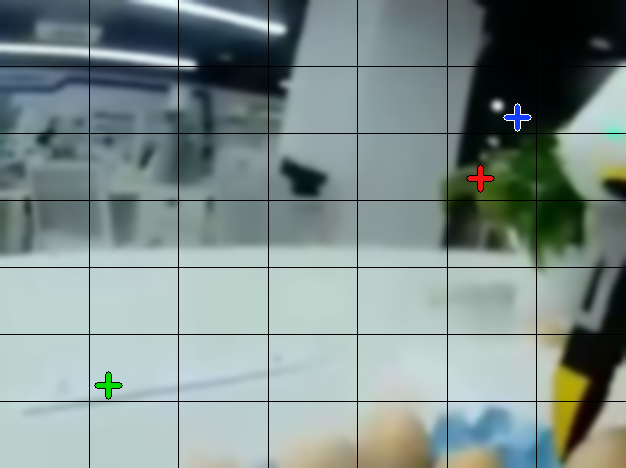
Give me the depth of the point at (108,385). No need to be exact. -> 0.4 m.
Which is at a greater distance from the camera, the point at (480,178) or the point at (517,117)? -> The point at (517,117).
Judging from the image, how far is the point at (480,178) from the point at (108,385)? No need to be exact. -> 0.7 m.
